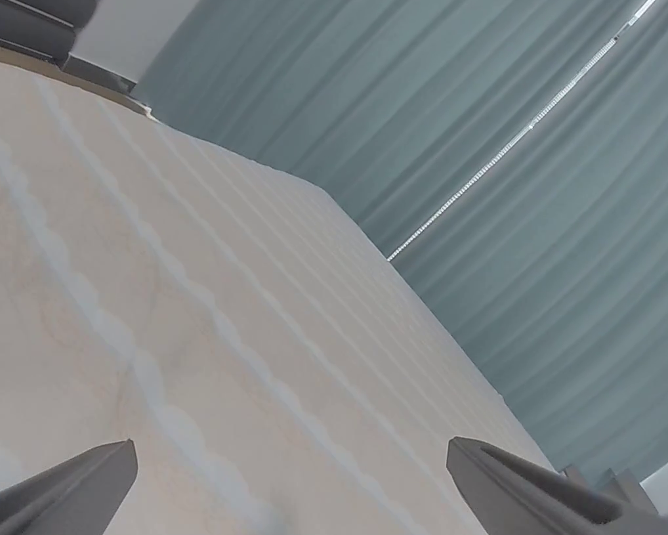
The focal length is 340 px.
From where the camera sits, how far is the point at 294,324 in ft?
0.94

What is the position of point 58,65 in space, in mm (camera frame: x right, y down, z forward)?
(-1265, -980, 1151)

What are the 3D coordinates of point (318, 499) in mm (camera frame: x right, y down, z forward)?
(-6, 123, 158)

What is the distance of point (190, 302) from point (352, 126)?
1.34 m

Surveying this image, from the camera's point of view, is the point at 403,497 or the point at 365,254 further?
the point at 365,254

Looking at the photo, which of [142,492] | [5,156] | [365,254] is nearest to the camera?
[142,492]

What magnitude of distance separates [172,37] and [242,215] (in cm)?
183.2

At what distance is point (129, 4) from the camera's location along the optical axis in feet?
3.97

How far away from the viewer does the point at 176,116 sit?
5.168 ft

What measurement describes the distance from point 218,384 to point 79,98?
0.32m

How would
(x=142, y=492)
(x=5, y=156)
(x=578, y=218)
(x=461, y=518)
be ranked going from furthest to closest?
(x=578, y=218), (x=461, y=518), (x=5, y=156), (x=142, y=492)

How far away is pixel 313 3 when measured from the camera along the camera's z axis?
1.34 m

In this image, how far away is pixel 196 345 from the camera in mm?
174

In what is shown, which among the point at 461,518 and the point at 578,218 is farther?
the point at 578,218

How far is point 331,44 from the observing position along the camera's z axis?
1.35m

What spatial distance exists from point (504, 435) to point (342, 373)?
59.0 cm

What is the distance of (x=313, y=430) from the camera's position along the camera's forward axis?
0.20 metres

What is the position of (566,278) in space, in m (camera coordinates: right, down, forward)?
(0.929, 0.034, 1.229)

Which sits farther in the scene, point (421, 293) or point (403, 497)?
point (421, 293)

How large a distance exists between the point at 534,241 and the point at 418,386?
3.590ft

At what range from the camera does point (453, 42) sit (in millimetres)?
1231

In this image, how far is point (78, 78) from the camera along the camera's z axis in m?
1.24

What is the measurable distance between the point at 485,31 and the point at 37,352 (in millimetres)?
1660
